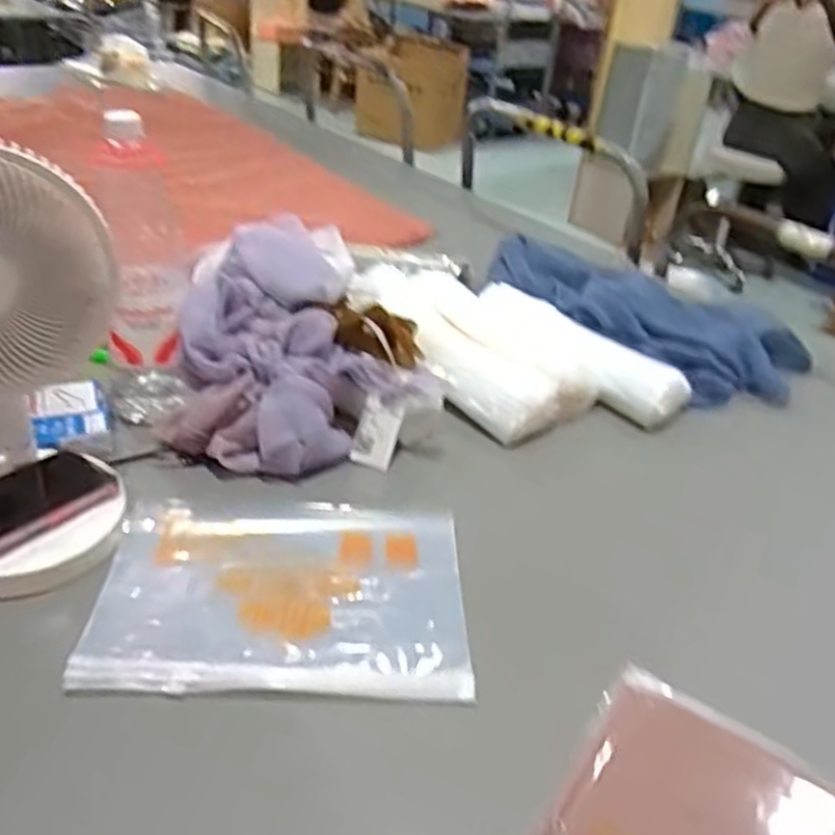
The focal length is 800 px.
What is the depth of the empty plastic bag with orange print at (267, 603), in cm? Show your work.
Edges: (66, 660), (474, 672)
Real size ~ 34.0 cm
Size in the image = sqrt((474 - 66)**2 + (672 - 660)**2) = 408 px
Distance from the camera = focal length * real size / size in the image = 800 * 34.0 / 408 = 66.7 cm
